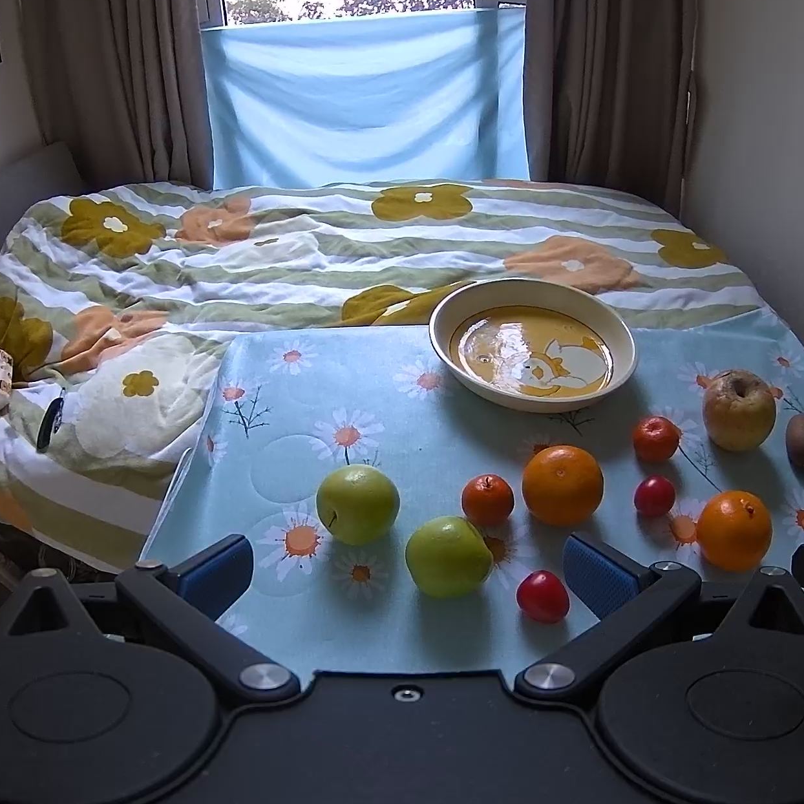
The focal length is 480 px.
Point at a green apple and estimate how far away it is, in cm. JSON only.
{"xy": [449, 556], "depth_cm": 27.8}
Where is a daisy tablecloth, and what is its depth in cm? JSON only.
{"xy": [286, 446], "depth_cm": 40.3}
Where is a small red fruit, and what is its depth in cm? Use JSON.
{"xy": [543, 596], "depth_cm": 27.6}
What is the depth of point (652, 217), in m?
1.188
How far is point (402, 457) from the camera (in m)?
0.390
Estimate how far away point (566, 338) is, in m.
0.477
